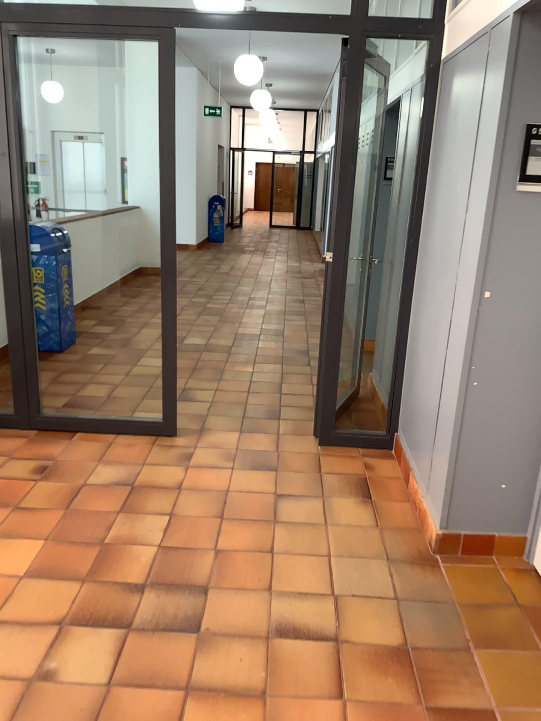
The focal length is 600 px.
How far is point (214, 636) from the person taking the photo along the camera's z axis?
214 cm

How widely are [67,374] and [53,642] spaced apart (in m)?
2.85

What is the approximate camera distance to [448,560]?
2.62 meters

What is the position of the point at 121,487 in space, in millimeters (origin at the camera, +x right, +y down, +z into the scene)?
(-762, 693, 3109)

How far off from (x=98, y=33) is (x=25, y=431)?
2.30 m

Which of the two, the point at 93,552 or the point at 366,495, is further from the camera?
the point at 366,495

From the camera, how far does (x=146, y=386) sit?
4.50 metres

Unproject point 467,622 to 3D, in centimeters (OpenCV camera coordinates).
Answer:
(74, 101, 227)

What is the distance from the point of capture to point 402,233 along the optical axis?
3.50 m

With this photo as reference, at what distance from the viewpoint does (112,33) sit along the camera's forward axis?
10.4 feet

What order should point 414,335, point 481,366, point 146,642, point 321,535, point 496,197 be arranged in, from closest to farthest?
point 146,642
point 496,197
point 481,366
point 321,535
point 414,335

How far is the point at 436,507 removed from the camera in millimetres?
2691

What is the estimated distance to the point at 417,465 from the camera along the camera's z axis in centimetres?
318

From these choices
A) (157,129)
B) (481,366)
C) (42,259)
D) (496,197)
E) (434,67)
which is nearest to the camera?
(496,197)

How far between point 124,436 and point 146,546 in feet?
3.86

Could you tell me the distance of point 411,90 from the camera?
127 inches

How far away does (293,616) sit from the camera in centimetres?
225

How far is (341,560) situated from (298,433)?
1362 mm

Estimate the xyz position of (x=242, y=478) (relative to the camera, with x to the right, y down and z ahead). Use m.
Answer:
(-0.15, 0.68, 3.26)

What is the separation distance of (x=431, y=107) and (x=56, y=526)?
2.70 meters

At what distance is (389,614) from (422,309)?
1.56 metres

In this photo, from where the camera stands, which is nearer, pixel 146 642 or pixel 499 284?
pixel 146 642

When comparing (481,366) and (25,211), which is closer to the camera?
(481,366)
